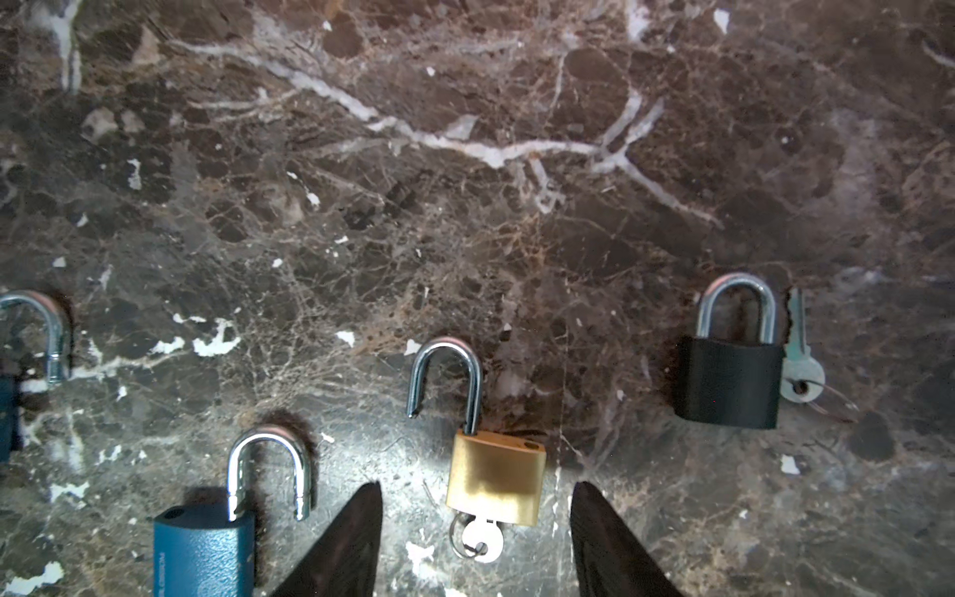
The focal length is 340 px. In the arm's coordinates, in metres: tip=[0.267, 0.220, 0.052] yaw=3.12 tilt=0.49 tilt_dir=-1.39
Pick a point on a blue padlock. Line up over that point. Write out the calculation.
Blue padlock: at (204, 552)
Spot straight below the gripper: (478, 454)
Gap right in the image ~ -0.107 m
Gap up in the image ~ -0.038 m
Image right, in the arm's axes = (cos(yaw), sin(yaw)) = (cos(3.12), sin(3.12)) = (-1.000, 0.022)
Image up, in the arm's axes = (-sin(yaw), cos(yaw)) = (-0.022, -1.000)
Move = gap right * image right + gap up * image up = -0.107 * (-1.000, 0.022) + (-0.038) * (-0.022, -1.000) = (0.108, 0.036) m
New position = tip + move = (0.267, 0.220) + (0.108, 0.036) = (0.375, 0.256) m
Length of the move = sqrt(0.108**2 + 0.036**2) = 0.114 m
Already lined up (within 0.02 m)? 0.114 >= 0.02, so no
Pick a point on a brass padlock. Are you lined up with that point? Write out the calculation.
Brass padlock: at (495, 478)
Spot straight below the gripper: (478, 454)
Gap right in the image ~ 0.006 m
Gap up in the image ~ -0.008 m
Image right, in the arm's axes = (cos(yaw), sin(yaw)) = (cos(3.12), sin(3.12)) = (-1.000, 0.022)
Image up, in the arm's axes = (-sin(yaw), cos(yaw)) = (-0.022, -1.000)
Move = gap right * image right + gap up * image up = 0.006 * (-1.000, 0.022) + (-0.008) * (-0.022, -1.000) = (-0.006, 0.008) m
New position = tip + move = (0.267, 0.220) + (-0.006, 0.008) = (0.261, 0.228) m
Length of the move = sqrt((-0.006)**2 + 0.008**2) = 0.010 m
Lined up (within 0.02 m)? 0.010 < 0.02, so yes
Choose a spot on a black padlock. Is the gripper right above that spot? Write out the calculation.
Black padlock: at (731, 382)
Spot straight below the gripper: (478, 454)
Gap right in the image ~ 0.088 m
Gap up in the image ~ 0.027 m
Image right, in the arm's axes = (cos(yaw), sin(yaw)) = (cos(3.12), sin(3.12)) = (-1.000, 0.022)
Image up, in the arm's axes = (-sin(yaw), cos(yaw)) = (-0.022, -1.000)
Move = gap right * image right + gap up * image up = 0.088 * (-1.000, 0.022) + 0.027 * (-0.022, -1.000) = (-0.089, -0.025) m
New position = tip + move = (0.267, 0.220) + (-0.089, -0.025) = (0.178, 0.195) m
Length of the move = sqrt((-0.089)**2 + (-0.025)**2) = 0.092 m
Lined up (within 0.02 m)? 0.092 >= 0.02, so no
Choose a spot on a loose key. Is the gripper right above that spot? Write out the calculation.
Loose key: at (800, 362)
Spot straight below the gripper: (478, 454)
Gap right in the image ~ 0.118 m
Gap up in the image ~ 0.033 m
Image right, in the arm's axes = (cos(yaw), sin(yaw)) = (cos(3.12), sin(3.12)) = (-1.000, 0.022)
Image up, in the arm's axes = (-sin(yaw), cos(yaw)) = (-0.022, -1.000)
Move = gap right * image right + gap up * image up = 0.118 * (-1.000, 0.022) + 0.033 * (-0.022, -1.000) = (-0.119, -0.030) m
New position = tip + move = (0.267, 0.220) + (-0.119, -0.030) = (0.148, 0.190) m
Length of the move = sqrt((-0.119)**2 + (-0.030)**2) = 0.123 m
Lined up (within 0.02 m)? 0.123 >= 0.02, so no
